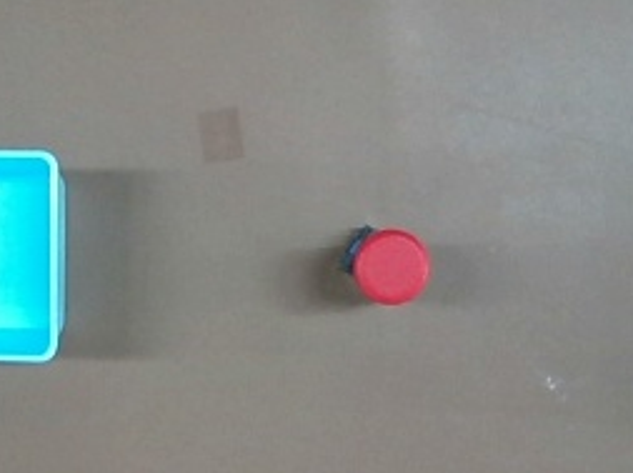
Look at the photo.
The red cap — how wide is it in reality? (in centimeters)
3.8 centimeters
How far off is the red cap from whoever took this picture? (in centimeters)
49.4 centimeters
